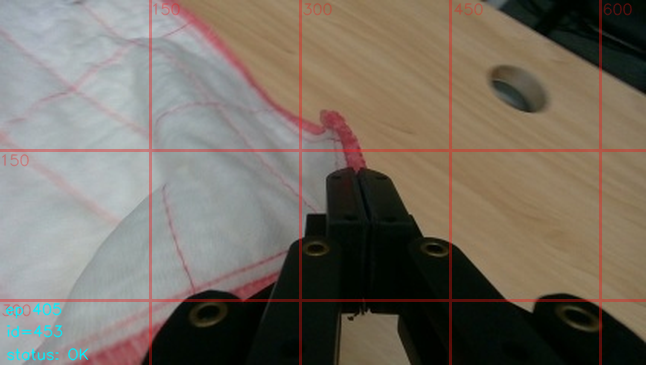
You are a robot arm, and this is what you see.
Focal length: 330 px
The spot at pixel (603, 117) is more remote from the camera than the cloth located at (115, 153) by 8.4 cm.
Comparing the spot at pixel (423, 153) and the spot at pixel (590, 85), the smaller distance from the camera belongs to the spot at pixel (423, 153).
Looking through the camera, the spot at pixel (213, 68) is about 20.5 cm away.
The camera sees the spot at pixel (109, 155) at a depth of 16.6 cm.
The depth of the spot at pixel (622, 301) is 17.9 cm.
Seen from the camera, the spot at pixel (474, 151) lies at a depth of 21.2 cm.
